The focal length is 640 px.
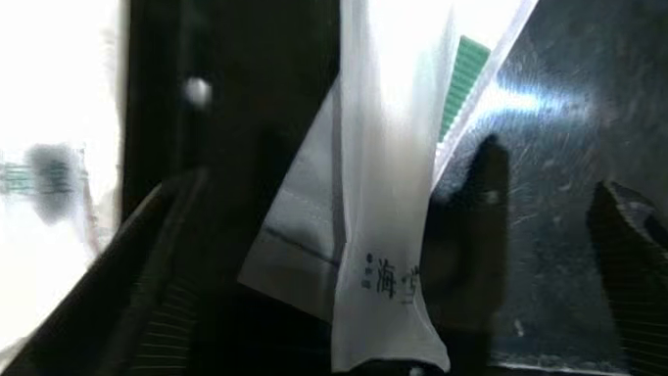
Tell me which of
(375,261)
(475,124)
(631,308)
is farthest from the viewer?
(475,124)

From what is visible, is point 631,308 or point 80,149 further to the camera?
point 80,149

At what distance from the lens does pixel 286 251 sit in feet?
0.628

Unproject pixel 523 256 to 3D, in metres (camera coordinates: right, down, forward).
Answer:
(0.059, 0.021, 0.194)

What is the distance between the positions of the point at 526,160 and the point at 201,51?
0.101 m

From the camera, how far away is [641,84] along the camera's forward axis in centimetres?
18.6

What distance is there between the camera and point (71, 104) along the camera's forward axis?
0.617 feet

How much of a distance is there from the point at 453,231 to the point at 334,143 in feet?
0.148

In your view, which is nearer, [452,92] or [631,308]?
[631,308]

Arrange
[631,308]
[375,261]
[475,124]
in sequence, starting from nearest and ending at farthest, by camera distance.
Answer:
[631,308], [375,261], [475,124]

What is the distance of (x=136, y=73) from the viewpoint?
157mm

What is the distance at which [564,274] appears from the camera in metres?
0.195

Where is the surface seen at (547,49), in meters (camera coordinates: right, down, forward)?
(0.062, -0.040, 0.184)

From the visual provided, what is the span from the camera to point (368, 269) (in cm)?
16.7

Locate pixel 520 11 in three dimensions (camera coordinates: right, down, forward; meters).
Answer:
(0.053, -0.050, 0.182)

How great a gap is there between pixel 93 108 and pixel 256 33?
54mm

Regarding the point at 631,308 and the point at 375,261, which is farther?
the point at 375,261

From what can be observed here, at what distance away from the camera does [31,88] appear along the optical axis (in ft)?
0.603

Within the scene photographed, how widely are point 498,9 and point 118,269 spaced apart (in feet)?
0.430

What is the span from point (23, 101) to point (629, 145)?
0.580 feet

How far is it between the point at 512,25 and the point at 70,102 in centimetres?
12.9

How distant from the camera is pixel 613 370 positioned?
0.648 ft

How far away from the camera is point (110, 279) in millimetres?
96
